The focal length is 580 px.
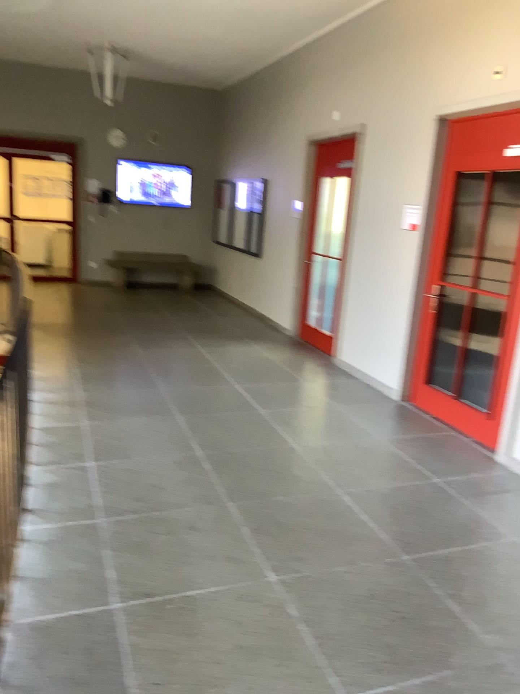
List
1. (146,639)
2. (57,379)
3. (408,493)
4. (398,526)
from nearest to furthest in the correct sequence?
(146,639), (398,526), (408,493), (57,379)

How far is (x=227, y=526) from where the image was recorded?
294 centimetres

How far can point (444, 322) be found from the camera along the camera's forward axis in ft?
15.2

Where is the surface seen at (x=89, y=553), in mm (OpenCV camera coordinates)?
(-772, 972, 2621)

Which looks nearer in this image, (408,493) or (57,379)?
(408,493)

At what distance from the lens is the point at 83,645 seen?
6.91 ft

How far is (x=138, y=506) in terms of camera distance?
10.00ft

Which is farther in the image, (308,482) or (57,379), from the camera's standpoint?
(57,379)

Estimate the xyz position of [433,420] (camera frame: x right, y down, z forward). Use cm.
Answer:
(141, 65, 464)

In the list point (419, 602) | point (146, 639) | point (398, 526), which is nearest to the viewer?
point (146, 639)

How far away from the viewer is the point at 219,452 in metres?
3.79

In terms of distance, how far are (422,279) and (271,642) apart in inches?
132

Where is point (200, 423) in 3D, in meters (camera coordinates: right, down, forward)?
(-0.43, 0.62, 4.25)

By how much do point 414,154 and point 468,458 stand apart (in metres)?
2.53

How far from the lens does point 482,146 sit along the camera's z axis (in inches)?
165

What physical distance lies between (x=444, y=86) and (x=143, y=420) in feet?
11.1

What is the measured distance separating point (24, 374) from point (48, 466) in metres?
0.56

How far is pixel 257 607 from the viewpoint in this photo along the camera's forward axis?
2371 mm

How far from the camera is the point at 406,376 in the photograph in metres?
4.93

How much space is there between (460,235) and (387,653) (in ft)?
10.4

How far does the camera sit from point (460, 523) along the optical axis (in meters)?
3.15

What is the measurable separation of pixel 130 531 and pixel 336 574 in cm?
101

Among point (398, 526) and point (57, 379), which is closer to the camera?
point (398, 526)
